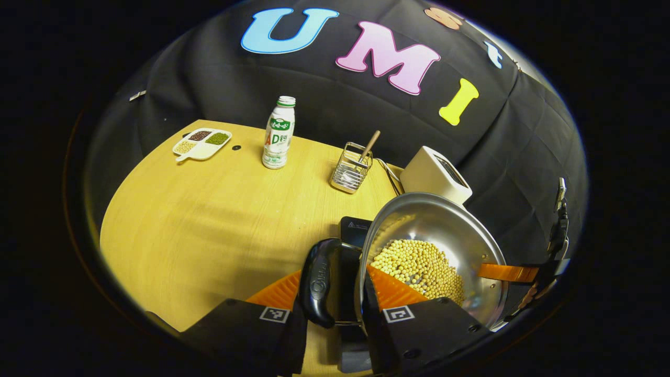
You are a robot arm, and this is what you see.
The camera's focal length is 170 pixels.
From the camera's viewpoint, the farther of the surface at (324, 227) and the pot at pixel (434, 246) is the surface at (324, 227).
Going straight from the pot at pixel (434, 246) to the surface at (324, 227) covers 21 cm.
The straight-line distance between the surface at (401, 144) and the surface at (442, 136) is 24 cm.
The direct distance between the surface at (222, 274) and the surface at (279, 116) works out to 35 cm.
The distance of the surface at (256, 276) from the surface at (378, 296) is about 21 cm.
